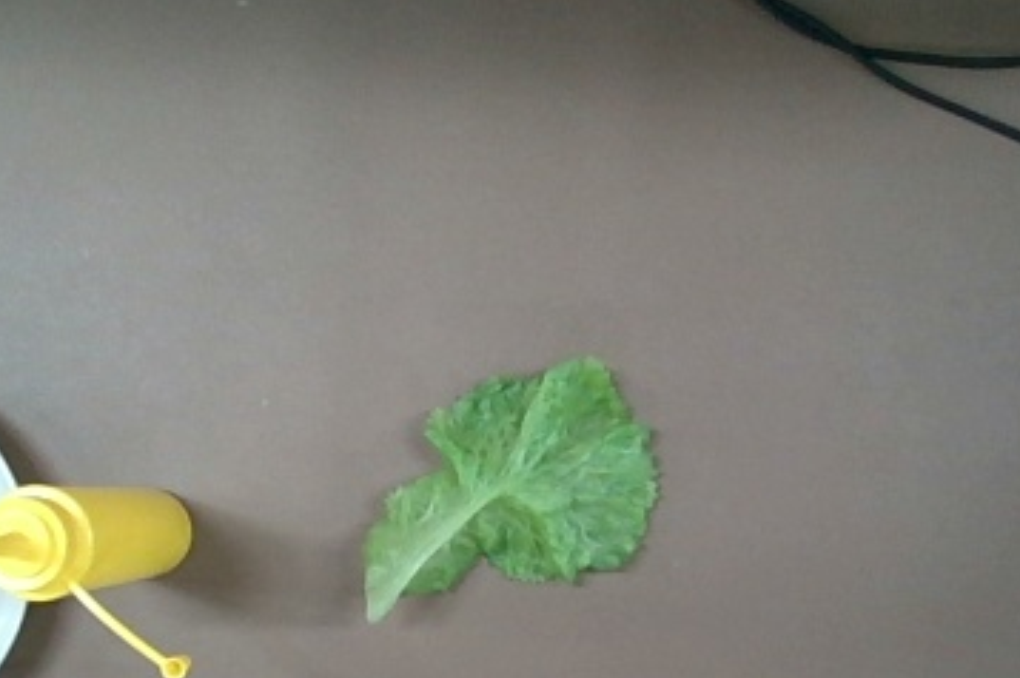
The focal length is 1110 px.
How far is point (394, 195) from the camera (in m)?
0.59
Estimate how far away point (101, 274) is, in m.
0.59
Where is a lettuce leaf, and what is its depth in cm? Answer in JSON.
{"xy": [542, 491], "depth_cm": 57.0}
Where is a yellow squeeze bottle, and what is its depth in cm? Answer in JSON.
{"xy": [49, 542], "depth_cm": 43.8}
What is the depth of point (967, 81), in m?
0.58
